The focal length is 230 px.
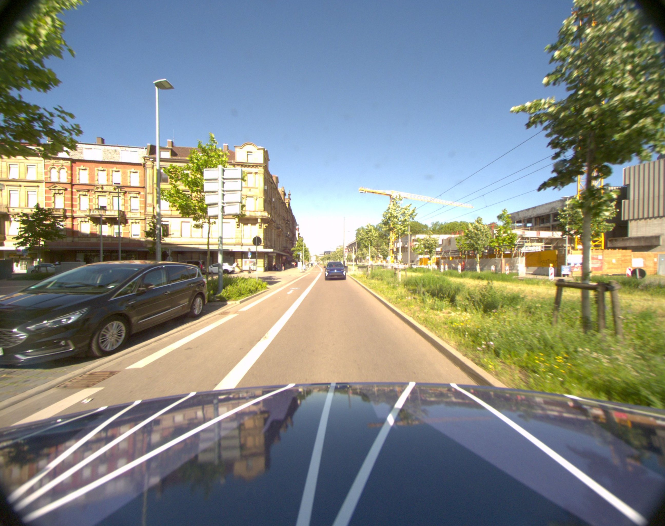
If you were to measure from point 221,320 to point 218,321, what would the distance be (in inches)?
4.9

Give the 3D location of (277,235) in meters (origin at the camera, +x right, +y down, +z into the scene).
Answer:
(-11.28, -6.09, 47.10)

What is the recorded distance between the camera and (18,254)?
28840 mm

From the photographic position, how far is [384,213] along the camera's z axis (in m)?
13.8

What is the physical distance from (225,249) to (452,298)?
31.7 metres

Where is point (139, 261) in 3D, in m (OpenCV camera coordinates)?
(-27.39, -0.60, 32.87)

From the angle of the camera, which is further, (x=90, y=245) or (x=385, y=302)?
(x=90, y=245)

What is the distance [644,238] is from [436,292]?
5261cm

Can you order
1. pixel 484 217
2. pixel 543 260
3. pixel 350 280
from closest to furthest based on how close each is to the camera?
1. pixel 350 280
2. pixel 484 217
3. pixel 543 260

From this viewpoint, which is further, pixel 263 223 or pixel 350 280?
pixel 263 223

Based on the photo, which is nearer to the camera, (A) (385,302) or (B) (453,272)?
(A) (385,302)

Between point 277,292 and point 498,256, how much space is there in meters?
37.0

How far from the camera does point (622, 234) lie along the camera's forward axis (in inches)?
1743

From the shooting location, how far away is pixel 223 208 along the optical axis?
34.5 feet

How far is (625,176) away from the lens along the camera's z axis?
3928cm

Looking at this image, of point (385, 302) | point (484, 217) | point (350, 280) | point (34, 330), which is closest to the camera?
point (34, 330)

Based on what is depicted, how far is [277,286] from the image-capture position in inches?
645

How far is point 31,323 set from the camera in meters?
3.38

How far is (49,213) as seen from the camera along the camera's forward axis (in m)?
20.5

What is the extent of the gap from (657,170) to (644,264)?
25086 mm

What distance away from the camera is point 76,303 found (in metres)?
4.01

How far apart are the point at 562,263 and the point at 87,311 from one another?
122ft

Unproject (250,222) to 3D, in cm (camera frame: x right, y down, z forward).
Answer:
(-1256, -655, 3524)
